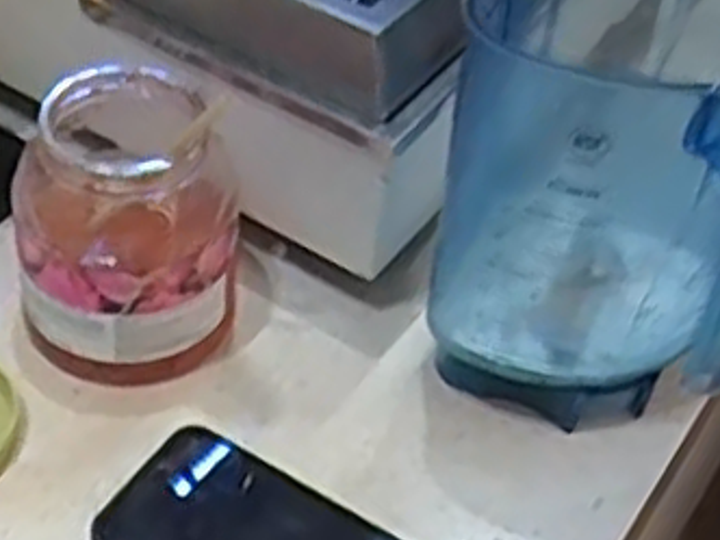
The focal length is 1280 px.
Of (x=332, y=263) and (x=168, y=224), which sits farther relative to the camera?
(x=332, y=263)

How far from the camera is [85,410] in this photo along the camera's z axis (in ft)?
2.029

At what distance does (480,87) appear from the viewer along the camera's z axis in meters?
0.514

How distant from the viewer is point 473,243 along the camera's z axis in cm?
56.3

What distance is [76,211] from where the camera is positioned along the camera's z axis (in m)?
0.583

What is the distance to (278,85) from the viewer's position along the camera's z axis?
1.996 ft

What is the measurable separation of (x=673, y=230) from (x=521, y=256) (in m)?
0.064

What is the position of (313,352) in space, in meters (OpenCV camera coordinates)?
(-0.024, 0.042, 0.655)

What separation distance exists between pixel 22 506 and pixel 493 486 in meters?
0.219

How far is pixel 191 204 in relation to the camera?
0.586 m

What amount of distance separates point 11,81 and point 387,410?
294 millimetres

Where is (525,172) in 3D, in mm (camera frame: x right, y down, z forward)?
(67, -40, 524)

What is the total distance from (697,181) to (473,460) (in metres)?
0.191

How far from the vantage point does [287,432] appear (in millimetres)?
620

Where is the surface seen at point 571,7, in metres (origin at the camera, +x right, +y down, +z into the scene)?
(0.102, -0.127, 0.624)

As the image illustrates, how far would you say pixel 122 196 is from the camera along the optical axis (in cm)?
58.2

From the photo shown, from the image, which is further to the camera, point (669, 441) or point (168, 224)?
point (669, 441)

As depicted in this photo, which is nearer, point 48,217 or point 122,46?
point 48,217

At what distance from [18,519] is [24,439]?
0.045 metres

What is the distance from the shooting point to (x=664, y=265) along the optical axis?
55.9 cm

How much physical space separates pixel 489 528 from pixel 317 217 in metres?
0.170
